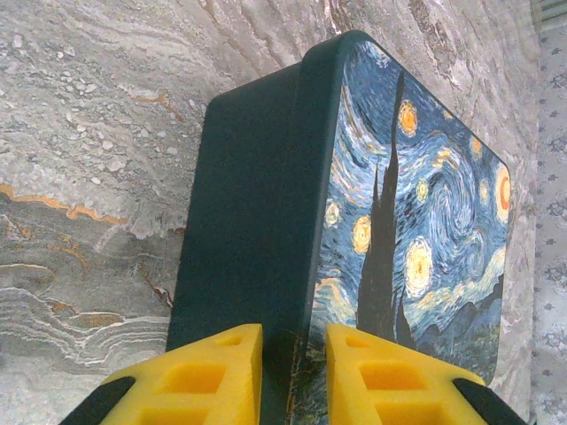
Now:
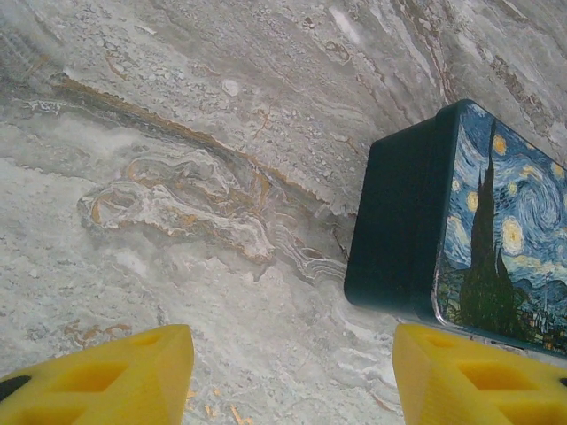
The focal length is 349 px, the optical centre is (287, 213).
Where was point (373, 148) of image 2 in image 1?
[211, 109]
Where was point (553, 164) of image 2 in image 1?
[471, 138]
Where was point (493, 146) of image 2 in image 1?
[399, 123]
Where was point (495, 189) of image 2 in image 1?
[399, 199]
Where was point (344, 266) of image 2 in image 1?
[165, 320]
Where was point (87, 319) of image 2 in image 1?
out of view
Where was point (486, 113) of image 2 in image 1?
[390, 61]
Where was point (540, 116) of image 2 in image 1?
[444, 52]
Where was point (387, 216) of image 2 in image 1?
[223, 249]
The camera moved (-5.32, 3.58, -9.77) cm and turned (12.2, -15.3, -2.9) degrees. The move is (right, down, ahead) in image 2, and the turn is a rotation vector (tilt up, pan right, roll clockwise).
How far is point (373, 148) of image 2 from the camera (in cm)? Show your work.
In image 1: (211, 109)
Lens distortion: small
Corrected for the turn = (211, 109) rotated by (-12.2, 15.3, 2.9) degrees = (310, 187)
Parallax in x = 310 - 373 = -63 px
Pixels from centre = 310 - 287 = 23 px
Depth = (focal length · move right - pixels from centre · move ahead) / parallax = (349 · (-5.32) - 23 · (-9.77)) / (-63) = (-1856.68 - (-224.71)) / (-63) = -1631.97 / (-63) = 25.9 cm
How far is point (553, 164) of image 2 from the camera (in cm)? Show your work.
In image 1: (471, 138)
Lens distortion: small
Corrected for the turn = (471, 138) rotated by (-12.2, 15.3, 2.9) degrees = (610, 220)
Parallax in x = 610 - 553 = 57 px
Pixels from centre = 610 - 287 = 323 px
Depth = (focal length · move right - pixels from centre · move ahead) / parallax = (349 · (-5.32) - 323 · (-9.77)) / 57 = (-1856.68 - (-3155.71)) / 57 = 1299.03 / 57 = 22.8 cm
